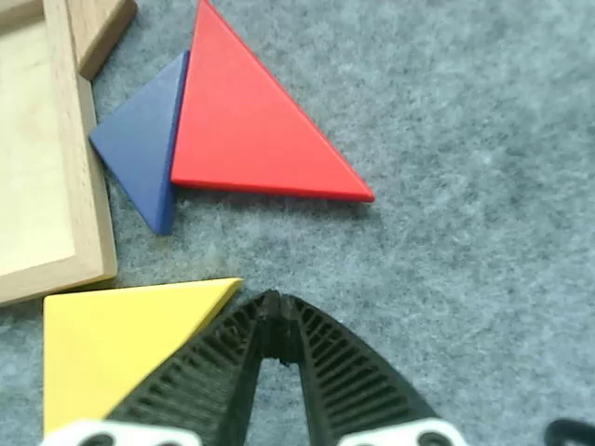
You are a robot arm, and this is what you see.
| depth of the red triangle seen at (248, 131) | 13.6 centimeters |
| distance camera to the dark blue triangle seen at (141, 148) | 14.4 centimeters |
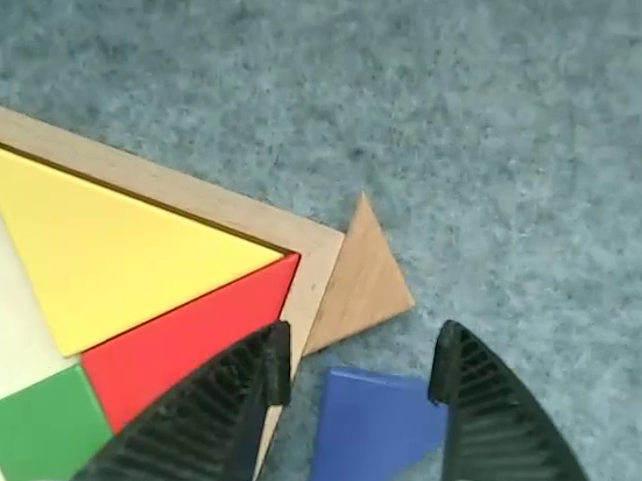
| depth of the dark blue triangle seen at (369, 436) | 14.3 centimeters |
| distance camera to the tan wooden triangle seen at (358, 278) | 14.4 centimeters |
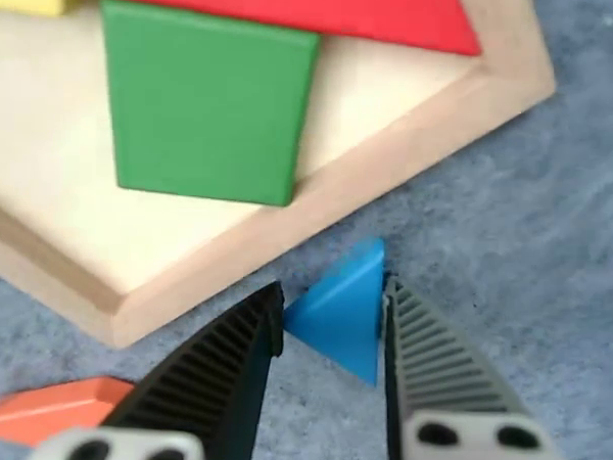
| depth of the point at (497, 291) | 13.0 centimeters |
| distance camera to the green square seen at (208, 99) | 8.5 centimeters |
